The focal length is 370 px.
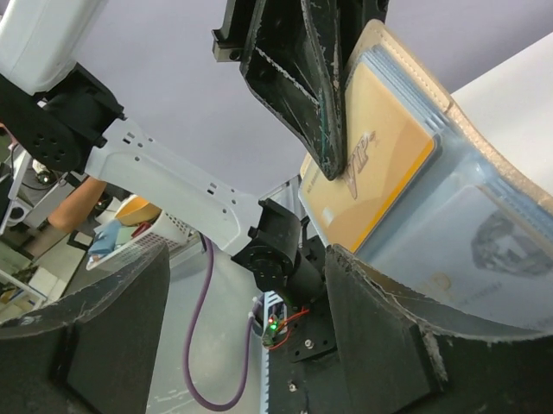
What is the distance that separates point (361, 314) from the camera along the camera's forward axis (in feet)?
0.329

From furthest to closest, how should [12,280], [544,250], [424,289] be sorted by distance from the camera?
[12,280] > [424,289] > [544,250]

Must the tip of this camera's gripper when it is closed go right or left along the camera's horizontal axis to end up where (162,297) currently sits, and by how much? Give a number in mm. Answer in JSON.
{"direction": "left", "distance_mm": 28}

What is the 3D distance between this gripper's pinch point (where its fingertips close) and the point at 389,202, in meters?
0.062

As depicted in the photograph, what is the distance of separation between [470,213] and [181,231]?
0.792 meters

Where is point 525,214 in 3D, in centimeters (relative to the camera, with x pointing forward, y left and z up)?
(11.8, -7.5, -0.2)

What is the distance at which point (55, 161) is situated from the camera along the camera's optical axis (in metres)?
0.361

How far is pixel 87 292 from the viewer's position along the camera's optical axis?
9.1cm

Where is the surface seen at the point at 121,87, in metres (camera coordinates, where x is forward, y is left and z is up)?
(0.670, 0.287, 0.221)

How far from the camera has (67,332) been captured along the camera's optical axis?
64 millimetres

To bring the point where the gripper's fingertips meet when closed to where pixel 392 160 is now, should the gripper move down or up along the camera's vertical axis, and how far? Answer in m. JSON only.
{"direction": "up", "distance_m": 0.036}

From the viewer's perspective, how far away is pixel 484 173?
0.125 meters

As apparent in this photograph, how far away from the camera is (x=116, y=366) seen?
0.086 metres

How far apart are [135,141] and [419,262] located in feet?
1.068

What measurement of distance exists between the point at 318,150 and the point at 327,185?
0.062ft

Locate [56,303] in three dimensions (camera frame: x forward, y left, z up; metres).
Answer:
(0.085, 0.053, -0.023)

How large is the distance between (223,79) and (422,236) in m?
0.585

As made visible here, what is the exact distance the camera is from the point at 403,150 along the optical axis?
0.484 ft

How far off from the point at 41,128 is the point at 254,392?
388 millimetres

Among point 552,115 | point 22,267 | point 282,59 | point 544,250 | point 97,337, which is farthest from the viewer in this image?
point 22,267

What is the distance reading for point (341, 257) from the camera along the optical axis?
0.125 meters

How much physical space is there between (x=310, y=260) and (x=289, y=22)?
41.6cm

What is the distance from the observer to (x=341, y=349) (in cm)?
12.2

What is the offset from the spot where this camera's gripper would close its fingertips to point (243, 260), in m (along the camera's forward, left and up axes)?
(0.294, 0.028, -0.046)

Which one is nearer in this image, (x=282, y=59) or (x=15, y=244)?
(x=282, y=59)

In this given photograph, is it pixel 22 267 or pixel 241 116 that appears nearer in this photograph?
pixel 241 116

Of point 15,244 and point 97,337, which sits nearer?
point 97,337
